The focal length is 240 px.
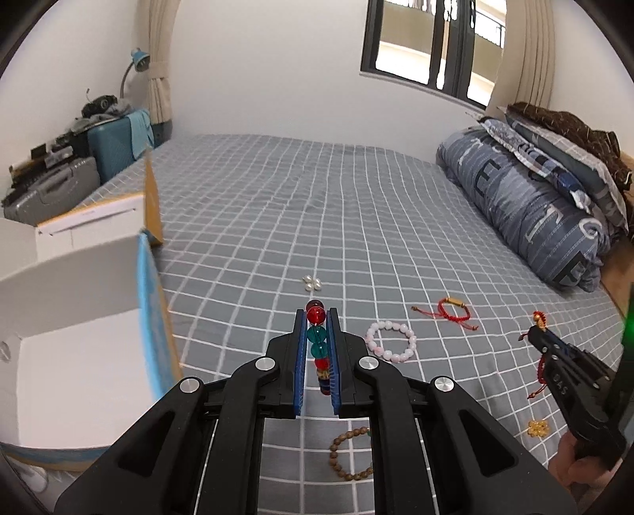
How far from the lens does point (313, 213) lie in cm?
60.5

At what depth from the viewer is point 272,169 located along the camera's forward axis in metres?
0.838

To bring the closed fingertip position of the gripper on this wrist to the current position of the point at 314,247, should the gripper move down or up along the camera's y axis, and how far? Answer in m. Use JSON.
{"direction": "up", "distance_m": 0.060}

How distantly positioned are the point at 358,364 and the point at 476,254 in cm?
62.7

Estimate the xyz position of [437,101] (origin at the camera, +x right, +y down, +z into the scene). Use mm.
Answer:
(588, -768, 883)

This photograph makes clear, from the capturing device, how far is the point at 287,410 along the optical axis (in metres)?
0.062

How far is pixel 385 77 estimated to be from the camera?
858mm

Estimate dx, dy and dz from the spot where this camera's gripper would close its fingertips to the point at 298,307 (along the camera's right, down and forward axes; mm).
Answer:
(-24, 32, 211)

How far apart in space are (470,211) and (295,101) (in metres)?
0.901

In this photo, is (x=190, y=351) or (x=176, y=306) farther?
(x=176, y=306)

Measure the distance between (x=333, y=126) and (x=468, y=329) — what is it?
3.376ft

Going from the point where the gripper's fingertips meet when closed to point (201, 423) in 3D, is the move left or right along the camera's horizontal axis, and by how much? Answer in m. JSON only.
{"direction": "left", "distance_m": 0.033}

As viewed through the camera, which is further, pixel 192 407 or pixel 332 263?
pixel 332 263

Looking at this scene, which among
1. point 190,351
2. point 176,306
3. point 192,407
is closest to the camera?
point 192,407

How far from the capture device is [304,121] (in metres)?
1.015

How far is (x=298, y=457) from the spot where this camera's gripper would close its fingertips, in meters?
0.164

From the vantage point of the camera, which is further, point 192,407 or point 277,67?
point 277,67

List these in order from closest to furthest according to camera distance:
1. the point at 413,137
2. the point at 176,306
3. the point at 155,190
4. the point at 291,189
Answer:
the point at 176,306, the point at 155,190, the point at 291,189, the point at 413,137

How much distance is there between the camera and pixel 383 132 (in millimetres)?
1023

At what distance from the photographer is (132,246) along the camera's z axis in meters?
0.234

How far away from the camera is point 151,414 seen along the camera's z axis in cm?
4.6

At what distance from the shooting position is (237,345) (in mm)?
275

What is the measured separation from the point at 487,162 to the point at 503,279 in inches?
20.50

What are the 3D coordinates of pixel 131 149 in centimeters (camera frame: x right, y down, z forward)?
(-83.8, -50.8, 79.1)

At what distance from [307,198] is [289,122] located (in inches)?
23.50

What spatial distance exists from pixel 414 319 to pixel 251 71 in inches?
47.00

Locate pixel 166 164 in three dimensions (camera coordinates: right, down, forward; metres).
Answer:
(-0.604, -0.390, 0.798)
